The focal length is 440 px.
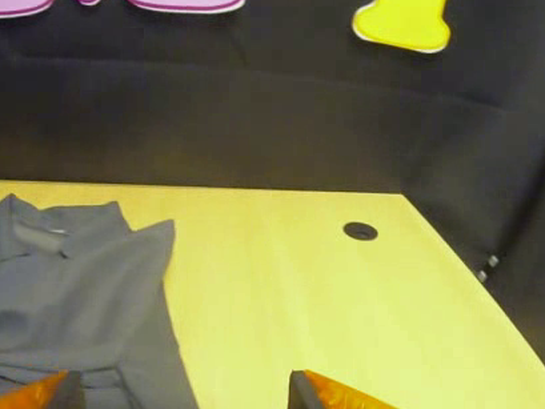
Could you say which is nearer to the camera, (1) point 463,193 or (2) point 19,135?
(2) point 19,135

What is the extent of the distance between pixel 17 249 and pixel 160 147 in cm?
27.9

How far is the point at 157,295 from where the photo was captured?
439 millimetres

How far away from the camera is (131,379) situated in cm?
32.0

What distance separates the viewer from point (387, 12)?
1.744 ft

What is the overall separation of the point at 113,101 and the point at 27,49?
154 millimetres

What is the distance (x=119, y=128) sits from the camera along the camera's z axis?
0.603m

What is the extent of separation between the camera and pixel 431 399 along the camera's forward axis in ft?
1.189

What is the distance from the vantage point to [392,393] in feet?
1.204

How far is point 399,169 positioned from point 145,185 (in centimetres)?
44.3

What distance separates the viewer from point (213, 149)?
2.164 ft

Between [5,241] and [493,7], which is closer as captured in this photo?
[5,241]

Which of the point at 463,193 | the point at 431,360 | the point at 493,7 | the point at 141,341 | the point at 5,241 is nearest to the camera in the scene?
the point at 141,341

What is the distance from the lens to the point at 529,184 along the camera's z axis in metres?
0.715

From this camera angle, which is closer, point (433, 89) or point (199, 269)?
point (199, 269)

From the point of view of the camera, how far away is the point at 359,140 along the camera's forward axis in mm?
689

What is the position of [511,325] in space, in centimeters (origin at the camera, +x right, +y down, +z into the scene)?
(31.5, 17.2, 47.3)

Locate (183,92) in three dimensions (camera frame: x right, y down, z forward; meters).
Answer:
(-0.122, -0.180, 0.578)

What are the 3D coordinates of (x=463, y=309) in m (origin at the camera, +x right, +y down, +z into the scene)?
(0.249, 0.149, 0.498)

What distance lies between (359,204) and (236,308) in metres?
0.360

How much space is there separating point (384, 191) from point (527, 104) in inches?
13.11

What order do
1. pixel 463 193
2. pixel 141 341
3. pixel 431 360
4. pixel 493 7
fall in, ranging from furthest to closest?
pixel 463 193 → pixel 493 7 → pixel 431 360 → pixel 141 341

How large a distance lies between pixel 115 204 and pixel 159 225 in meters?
0.163
